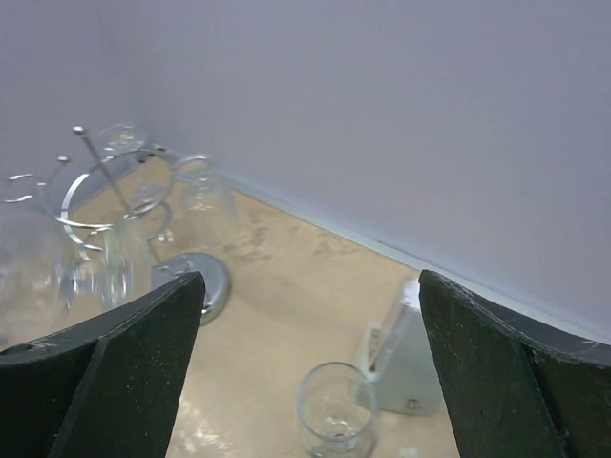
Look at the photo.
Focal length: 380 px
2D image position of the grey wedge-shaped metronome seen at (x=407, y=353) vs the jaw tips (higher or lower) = Lower.
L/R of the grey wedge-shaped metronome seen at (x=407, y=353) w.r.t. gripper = Right.
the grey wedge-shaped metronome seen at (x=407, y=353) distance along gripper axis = 0.069 m.
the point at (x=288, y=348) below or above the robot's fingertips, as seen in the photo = Below.
